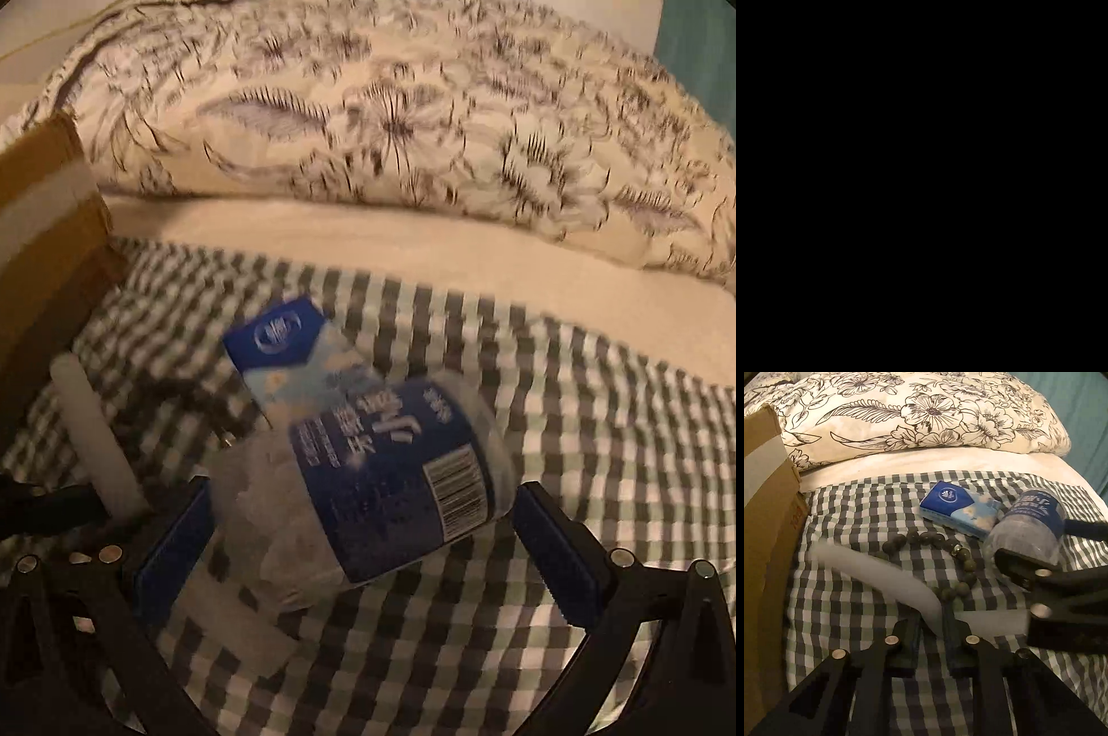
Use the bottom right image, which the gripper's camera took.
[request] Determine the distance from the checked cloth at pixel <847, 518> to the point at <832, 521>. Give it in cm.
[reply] 1.8 centimeters
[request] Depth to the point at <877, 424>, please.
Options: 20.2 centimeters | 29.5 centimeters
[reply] 20.2 centimeters
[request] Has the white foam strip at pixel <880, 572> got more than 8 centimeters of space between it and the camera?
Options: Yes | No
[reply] Yes
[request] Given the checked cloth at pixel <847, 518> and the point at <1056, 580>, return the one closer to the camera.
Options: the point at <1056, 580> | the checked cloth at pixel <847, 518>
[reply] the point at <1056, 580>
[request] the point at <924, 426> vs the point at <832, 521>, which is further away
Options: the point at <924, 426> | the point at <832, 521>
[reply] the point at <924, 426>
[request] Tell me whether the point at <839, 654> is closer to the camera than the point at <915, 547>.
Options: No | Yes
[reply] Yes
